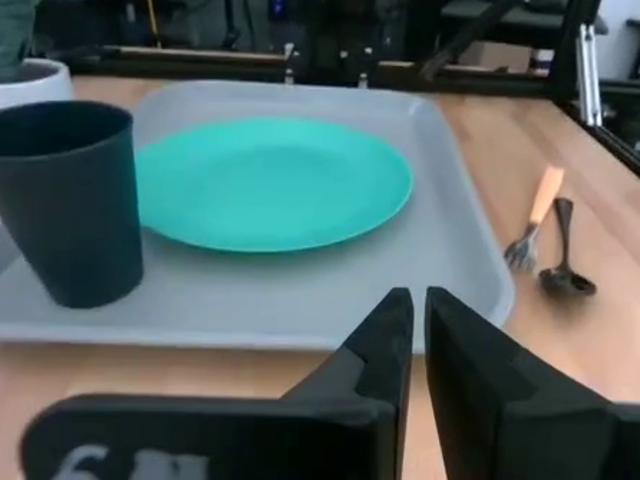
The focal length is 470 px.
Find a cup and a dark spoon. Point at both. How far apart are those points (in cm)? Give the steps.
Cup: pixel (68, 171), depth: about 22.7 cm
Dark spoon: pixel (564, 283), depth: about 32.8 cm
Gap in the image plane: about 29.4 cm
Depth gap = 32.8 - 22.7 = 10.1 cm
Total distance = sqrt(gap in the image plane^2 + depth gap^2) = sqrt(29.4^2 + 10.1^2) = 31.1 cm
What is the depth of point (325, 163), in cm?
47.7
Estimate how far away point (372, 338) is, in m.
0.076
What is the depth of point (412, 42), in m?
1.094
